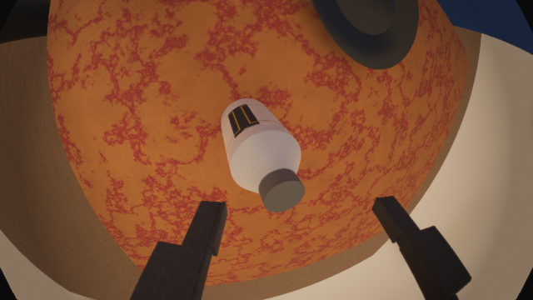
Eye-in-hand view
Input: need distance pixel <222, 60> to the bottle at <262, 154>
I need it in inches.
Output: About 4.7 inches.
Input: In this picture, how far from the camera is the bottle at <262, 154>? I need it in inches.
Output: About 5.0 inches.
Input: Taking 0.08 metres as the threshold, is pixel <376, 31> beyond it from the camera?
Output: Yes.
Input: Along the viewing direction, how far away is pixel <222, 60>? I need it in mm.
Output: About 174 millimetres.
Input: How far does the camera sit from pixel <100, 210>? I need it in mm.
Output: About 214 millimetres.
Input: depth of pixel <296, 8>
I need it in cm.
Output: About 16.2 centimetres.
